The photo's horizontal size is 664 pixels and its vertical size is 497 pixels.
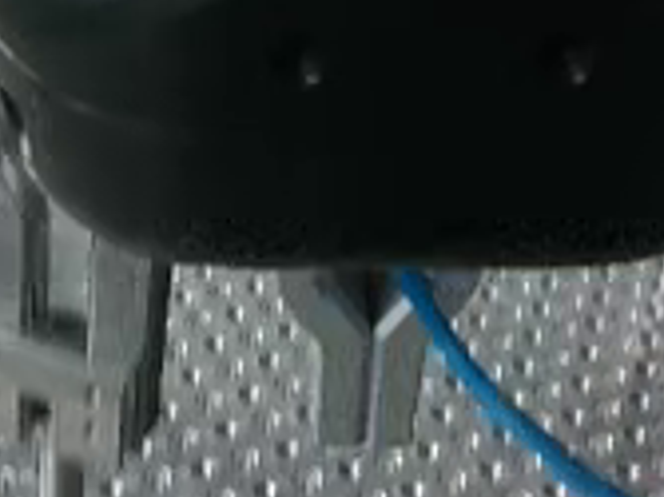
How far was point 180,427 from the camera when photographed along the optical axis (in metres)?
0.365

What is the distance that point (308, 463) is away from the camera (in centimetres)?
35.9

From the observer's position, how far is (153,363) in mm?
193

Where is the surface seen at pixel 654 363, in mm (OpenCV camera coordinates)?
(114, 41, 432)

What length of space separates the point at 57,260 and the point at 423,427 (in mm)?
212

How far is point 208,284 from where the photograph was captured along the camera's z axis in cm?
43.5

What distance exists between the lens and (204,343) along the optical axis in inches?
15.87

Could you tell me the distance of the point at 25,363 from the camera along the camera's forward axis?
0.190m

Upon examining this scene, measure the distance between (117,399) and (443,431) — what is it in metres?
0.210

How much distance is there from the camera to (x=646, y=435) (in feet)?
1.299

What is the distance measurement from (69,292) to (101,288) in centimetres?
1.2

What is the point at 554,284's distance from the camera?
470mm

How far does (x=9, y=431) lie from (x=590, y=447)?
23.7 centimetres

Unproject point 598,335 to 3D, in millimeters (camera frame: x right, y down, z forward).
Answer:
(97, 32, 443)

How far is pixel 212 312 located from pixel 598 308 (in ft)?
0.482

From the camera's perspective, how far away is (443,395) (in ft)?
1.305

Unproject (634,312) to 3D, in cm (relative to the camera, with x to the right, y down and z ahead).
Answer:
(11.3, 2.4, 45.9)
